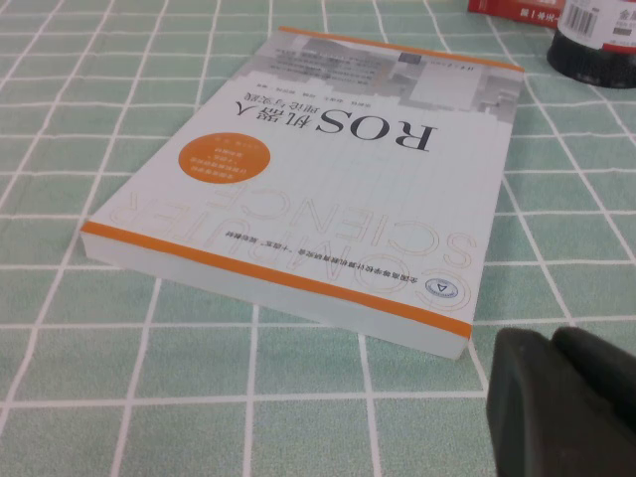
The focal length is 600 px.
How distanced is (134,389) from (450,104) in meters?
0.273

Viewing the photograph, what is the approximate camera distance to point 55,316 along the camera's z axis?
28.5 cm

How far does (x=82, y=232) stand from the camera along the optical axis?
30.3 cm

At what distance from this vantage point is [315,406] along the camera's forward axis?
249 mm

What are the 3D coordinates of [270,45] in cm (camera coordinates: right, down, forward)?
(-3.2, -15.7, 47.2)

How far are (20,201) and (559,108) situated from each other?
1.204 feet

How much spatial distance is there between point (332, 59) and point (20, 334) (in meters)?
0.294

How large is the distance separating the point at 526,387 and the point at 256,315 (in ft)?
0.667

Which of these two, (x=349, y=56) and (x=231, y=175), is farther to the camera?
(x=349, y=56)

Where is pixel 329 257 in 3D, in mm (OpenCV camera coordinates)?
(9, 5, 288)

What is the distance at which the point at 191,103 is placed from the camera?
43.9cm

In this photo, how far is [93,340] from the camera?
0.274 m

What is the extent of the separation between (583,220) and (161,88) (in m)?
0.307

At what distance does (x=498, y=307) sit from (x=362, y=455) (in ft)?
0.343

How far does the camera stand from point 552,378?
3.54 inches

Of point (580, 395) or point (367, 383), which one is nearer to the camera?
point (580, 395)

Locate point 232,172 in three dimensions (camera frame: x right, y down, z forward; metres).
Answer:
(-0.045, -0.042, 0.340)

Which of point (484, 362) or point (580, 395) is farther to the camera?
point (484, 362)

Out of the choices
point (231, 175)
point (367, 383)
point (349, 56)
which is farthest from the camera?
point (349, 56)

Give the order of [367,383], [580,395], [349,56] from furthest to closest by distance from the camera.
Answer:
[349,56]
[367,383]
[580,395]

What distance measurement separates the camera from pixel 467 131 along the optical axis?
1.241ft

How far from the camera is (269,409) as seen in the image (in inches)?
9.73

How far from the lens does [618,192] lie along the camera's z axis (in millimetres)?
363
